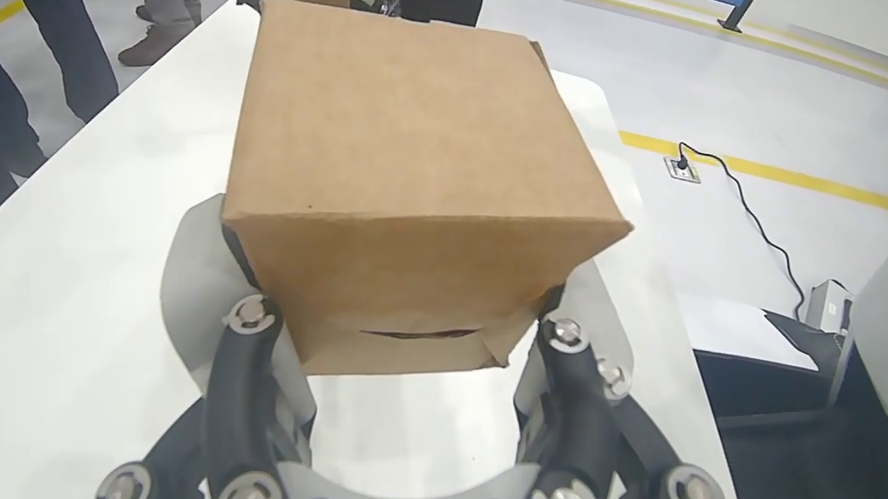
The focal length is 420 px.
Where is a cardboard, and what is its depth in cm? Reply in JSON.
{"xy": [415, 185], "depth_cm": 8.0}
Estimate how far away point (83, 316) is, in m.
0.282
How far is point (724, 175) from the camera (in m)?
1.629
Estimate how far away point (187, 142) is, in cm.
41.2
